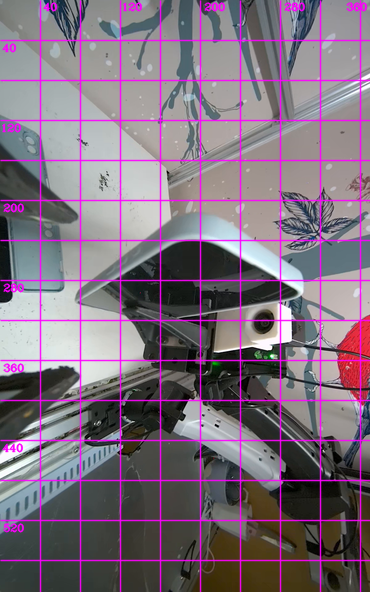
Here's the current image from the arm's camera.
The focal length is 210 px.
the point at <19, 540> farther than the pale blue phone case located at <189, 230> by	238 mm
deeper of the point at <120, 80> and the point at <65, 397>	The point at <120, 80>
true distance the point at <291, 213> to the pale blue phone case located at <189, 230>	670 mm
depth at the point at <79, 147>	494 mm
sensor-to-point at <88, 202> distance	492 mm
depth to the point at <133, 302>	150 mm
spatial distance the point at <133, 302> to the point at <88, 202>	449 mm
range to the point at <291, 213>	627 mm
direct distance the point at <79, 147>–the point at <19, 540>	734 mm
